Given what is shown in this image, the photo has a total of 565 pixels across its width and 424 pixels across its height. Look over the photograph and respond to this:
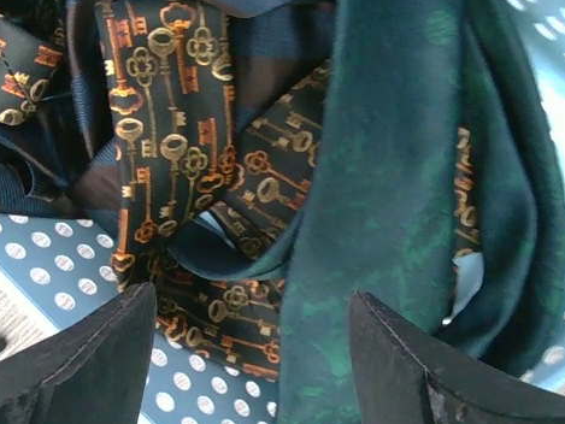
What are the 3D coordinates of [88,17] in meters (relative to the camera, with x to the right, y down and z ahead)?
(-0.070, -0.069, 0.186)

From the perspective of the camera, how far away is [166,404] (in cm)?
21.1

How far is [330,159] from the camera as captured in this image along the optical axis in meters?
0.17

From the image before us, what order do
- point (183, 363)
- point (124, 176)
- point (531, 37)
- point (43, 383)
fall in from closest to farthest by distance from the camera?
point (43, 383)
point (124, 176)
point (531, 37)
point (183, 363)

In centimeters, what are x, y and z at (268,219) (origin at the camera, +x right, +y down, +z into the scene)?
(-0.6, 0.4, 22.2)

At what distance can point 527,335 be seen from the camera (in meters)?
0.20

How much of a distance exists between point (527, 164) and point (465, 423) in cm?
15.4

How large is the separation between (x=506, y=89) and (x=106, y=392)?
0.550 ft

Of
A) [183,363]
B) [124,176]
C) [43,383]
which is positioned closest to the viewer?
[43,383]

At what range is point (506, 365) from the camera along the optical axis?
208mm

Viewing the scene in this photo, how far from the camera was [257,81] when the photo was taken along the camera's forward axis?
0.708 feet

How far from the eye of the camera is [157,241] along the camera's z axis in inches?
8.27

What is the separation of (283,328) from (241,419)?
0.06 m

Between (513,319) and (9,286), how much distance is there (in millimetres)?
202

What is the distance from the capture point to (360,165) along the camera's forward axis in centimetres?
18.1

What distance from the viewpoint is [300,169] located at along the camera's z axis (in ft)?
0.72

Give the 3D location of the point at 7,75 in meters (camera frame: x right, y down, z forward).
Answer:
(-0.100, -0.050, 0.186)

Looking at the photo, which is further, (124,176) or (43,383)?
(124,176)

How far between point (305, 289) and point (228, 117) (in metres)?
0.07

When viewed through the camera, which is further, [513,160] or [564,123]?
[564,123]

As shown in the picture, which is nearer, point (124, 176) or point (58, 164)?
point (124, 176)

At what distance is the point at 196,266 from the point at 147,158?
0.06m

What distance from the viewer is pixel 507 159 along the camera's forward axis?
0.20m
